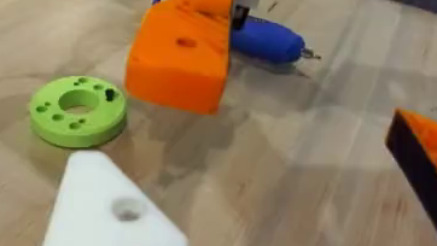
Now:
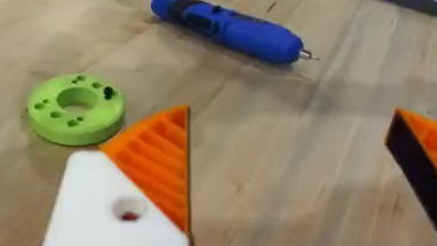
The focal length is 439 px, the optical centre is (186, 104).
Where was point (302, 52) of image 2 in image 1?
[303, 51]
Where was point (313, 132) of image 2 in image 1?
[315, 131]
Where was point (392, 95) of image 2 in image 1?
[395, 93]
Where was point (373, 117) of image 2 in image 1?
[375, 115]
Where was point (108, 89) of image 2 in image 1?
[109, 91]
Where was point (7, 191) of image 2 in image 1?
[10, 193]
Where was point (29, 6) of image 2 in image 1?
[30, 9]
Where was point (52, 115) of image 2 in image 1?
[54, 117]
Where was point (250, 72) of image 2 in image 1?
[251, 72]
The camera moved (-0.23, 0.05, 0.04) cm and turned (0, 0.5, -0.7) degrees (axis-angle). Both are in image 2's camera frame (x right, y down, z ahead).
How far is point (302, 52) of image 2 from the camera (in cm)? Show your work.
Match in image 1: (303, 51)
Lens distortion: small
With the camera's turn undone = (303, 51) rotated by (0, -0.5, 0.7) degrees = (300, 53)
Parallax in x = 300 − 302 = -2 px, too small to triangulate
Estimated depth ≈ 55.1 cm
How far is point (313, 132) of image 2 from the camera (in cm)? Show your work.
Match in image 1: (315, 131)
Lens distortion: small
With the camera's turn undone = (315, 131) rotated by (0, -0.5, 0.7) degrees = (311, 132)
Parallax in x = 311 − 313 = -2 px, too small to triangulate
Estimated depth ≈ 45.1 cm
